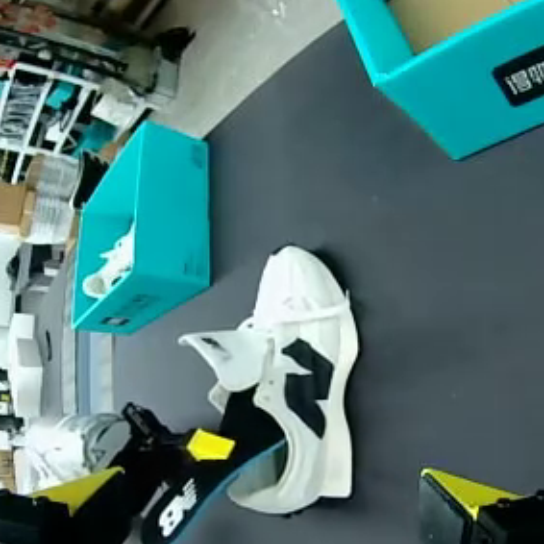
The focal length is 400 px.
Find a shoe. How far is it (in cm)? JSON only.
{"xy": [293, 350], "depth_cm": 39.9}
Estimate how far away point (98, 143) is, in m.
3.430
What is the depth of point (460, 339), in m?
0.335
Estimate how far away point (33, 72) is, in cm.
234.5
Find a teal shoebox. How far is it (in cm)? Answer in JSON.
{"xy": [152, 193], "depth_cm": 60.3}
